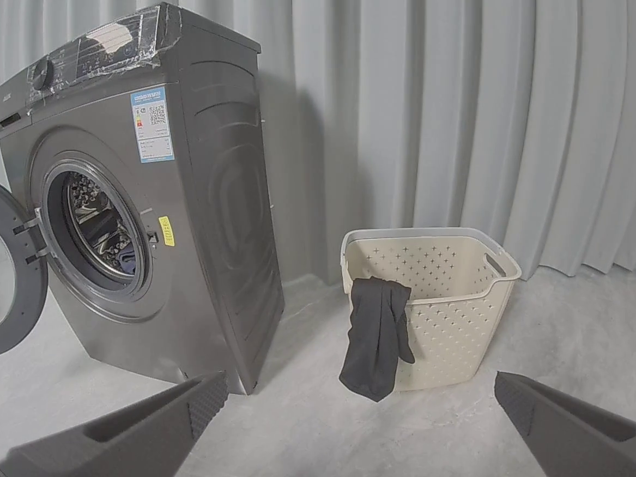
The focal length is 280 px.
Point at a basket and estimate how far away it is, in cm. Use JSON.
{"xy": [460, 276], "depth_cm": 78.5}
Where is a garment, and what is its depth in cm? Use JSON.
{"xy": [376, 322], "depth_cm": 48.2}
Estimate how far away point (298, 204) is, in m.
1.021
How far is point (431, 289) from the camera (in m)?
0.814
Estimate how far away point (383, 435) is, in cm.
56.1
